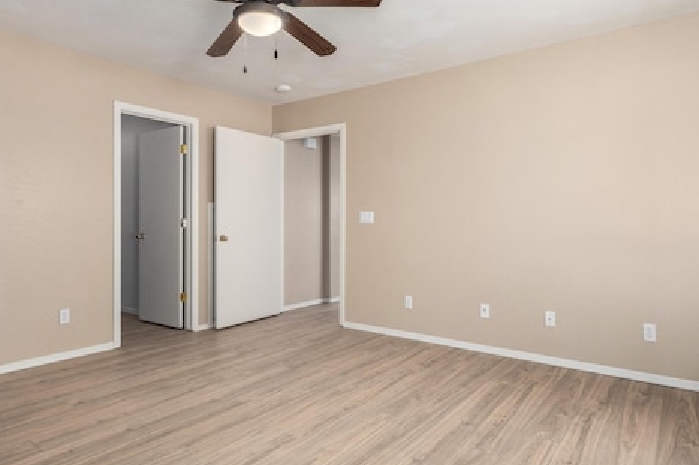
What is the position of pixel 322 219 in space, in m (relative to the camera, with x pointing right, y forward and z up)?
(-0.38, 6.19, 0.19)

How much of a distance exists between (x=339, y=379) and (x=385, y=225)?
175 centimetres

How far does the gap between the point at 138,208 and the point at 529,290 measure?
4185 mm

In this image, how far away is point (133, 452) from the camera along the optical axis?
214 cm

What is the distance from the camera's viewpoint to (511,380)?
329 centimetres

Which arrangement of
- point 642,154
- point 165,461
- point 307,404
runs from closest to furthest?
1. point 165,461
2. point 307,404
3. point 642,154

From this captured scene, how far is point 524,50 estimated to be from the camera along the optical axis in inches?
146

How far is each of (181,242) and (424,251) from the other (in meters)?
2.39

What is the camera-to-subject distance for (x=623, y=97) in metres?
3.34

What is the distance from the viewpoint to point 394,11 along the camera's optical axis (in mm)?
2914

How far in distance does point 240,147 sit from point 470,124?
91.6 inches

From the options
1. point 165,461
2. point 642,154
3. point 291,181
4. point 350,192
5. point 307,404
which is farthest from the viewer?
point 291,181

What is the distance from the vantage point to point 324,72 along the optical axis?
4092mm

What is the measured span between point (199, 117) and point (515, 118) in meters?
2.96

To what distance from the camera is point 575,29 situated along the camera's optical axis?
3.31 meters

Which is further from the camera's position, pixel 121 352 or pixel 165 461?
pixel 121 352

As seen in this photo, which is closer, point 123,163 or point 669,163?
point 669,163

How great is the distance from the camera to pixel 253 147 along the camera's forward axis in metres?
4.88

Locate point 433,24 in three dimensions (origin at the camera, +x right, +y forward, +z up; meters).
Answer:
(0.57, 3.15, 1.44)

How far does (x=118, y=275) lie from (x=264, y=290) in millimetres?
1628

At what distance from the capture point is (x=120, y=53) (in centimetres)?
354

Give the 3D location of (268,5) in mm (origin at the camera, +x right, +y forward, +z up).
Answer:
(-407, 2216, 1137)
